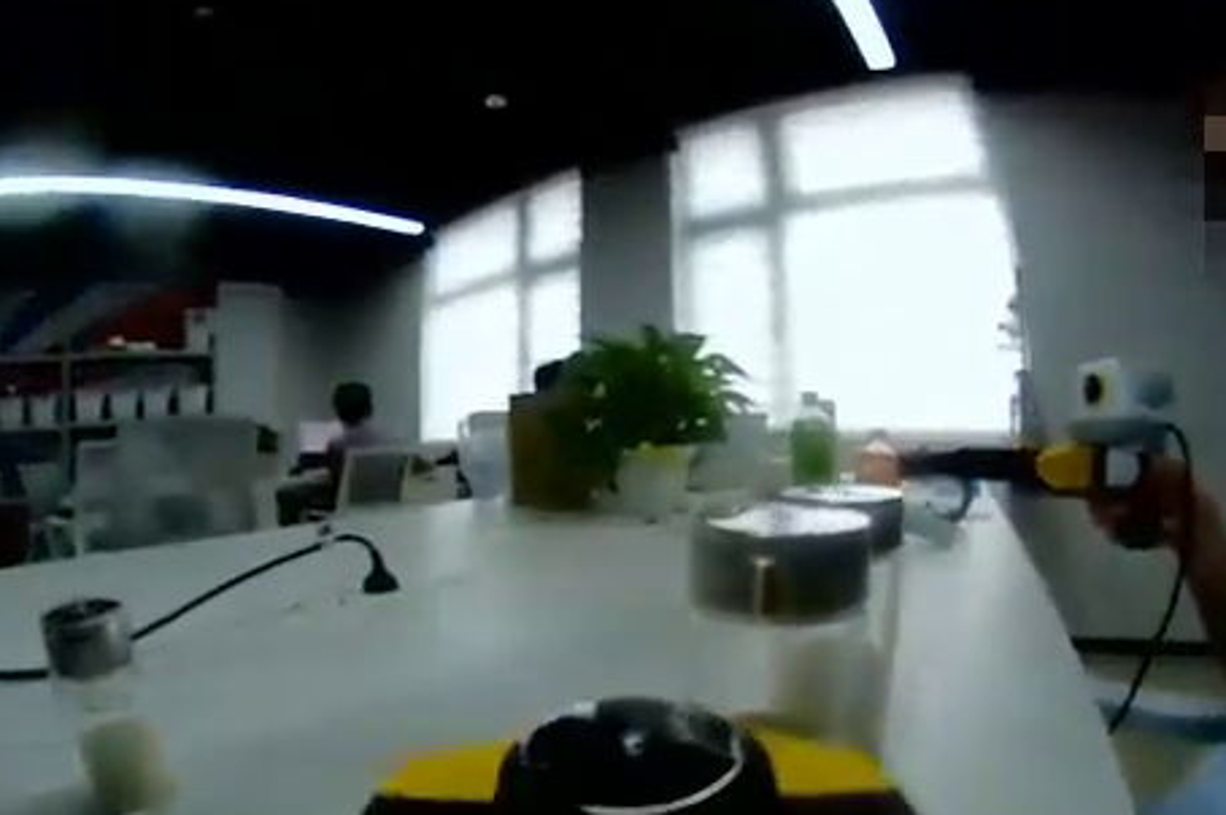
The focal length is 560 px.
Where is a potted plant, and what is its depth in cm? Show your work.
Pixel: (644, 395)
Endpoints: (592, 477), (691, 336)
Size in pixels = sqrt((691 - 592)**2 + (477 - 336)**2) = 172 px
Actual size ~ 34.4 cm
Depth = focal length * actual size / size in pixels = 560 * 34.4 / 172 = 112.0 cm
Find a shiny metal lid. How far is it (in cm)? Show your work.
Pixel: (776, 562)
Endpoints: (692, 562), (868, 562)
Size in pixels = 868 - 692 = 176 px
Actual size ~ 5.0 cm
Depth = focal length * actual size / size in pixels = 560 * 5.0 / 176 = 15.9 cm
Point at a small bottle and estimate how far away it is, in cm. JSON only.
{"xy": [814, 427], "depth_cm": 82.2}
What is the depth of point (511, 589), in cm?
54.5
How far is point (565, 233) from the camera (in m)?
3.343
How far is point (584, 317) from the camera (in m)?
3.231
